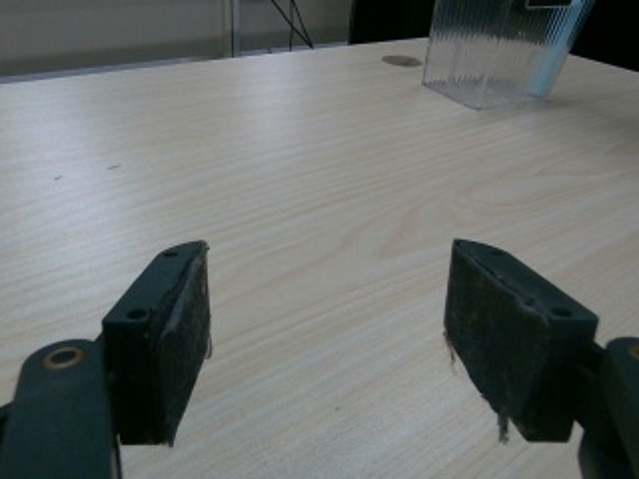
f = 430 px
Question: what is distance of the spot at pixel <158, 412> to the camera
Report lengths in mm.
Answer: 68 mm

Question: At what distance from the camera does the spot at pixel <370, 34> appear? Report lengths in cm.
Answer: 146.5 cm

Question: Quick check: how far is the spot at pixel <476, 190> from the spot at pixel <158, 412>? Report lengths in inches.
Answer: 10.0 in

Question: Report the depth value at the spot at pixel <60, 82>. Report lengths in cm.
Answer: 36.6 cm

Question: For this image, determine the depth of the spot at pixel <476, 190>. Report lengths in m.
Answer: 0.280 m

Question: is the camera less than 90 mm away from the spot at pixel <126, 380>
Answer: yes

